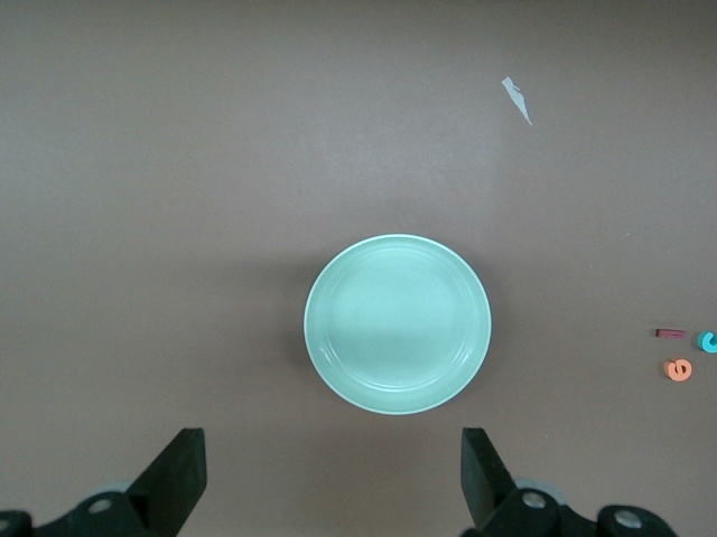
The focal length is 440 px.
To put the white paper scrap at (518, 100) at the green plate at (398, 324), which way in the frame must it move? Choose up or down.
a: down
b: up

a

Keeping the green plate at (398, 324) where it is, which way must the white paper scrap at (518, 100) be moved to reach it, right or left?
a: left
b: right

a

